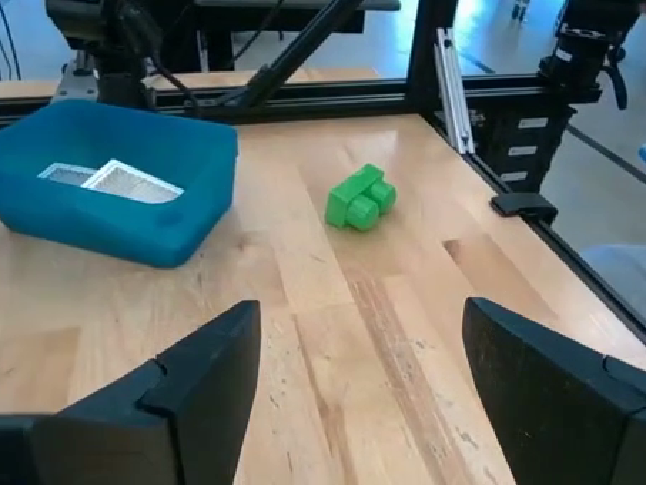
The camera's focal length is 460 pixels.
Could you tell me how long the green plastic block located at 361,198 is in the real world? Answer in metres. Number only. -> 0.06
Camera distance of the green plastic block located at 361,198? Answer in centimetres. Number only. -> 39
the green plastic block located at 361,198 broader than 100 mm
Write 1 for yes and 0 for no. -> 0
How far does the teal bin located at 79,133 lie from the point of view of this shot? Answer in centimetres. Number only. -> 43
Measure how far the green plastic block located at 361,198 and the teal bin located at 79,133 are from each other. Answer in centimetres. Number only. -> 27
